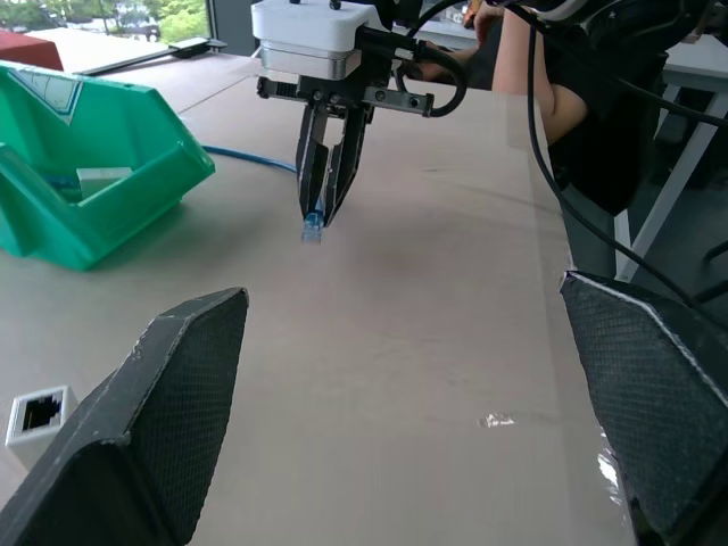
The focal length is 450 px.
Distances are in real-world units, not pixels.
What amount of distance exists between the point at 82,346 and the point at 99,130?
18.2 cm

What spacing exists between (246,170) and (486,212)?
7.91 inches

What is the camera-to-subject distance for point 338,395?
203 mm

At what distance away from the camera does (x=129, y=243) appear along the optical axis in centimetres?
28.9

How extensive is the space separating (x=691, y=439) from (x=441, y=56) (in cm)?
23.8

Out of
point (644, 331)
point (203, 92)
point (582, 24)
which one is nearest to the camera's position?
point (644, 331)

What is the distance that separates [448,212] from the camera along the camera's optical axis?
0.34 metres

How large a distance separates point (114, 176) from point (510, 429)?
0.984 feet

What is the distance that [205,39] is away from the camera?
2.209 ft

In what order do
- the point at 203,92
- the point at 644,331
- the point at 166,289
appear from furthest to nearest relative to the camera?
1. the point at 203,92
2. the point at 166,289
3. the point at 644,331

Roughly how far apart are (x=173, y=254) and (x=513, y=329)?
0.21m

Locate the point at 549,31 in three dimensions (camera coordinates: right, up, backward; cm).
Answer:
(13.3, 17.3, -31.7)

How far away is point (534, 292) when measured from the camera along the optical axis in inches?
10.68

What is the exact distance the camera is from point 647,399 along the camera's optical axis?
71 millimetres

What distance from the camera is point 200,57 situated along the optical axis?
66.3 centimetres

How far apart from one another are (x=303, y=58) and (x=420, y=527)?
214 millimetres

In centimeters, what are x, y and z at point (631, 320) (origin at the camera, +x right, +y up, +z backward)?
(4.4, -0.8, -7.4)

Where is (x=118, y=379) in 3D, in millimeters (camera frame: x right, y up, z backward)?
(-35, -15, -63)

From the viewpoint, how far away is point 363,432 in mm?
188

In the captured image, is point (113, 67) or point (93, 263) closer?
point (93, 263)

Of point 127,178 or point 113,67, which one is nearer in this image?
point 127,178

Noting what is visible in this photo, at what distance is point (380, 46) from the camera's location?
232mm

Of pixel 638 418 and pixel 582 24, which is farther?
pixel 582 24
